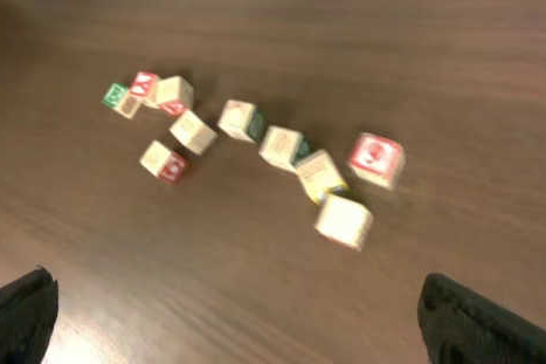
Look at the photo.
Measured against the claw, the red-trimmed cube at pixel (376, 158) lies right.
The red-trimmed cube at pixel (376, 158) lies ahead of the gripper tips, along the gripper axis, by 19.4 cm.
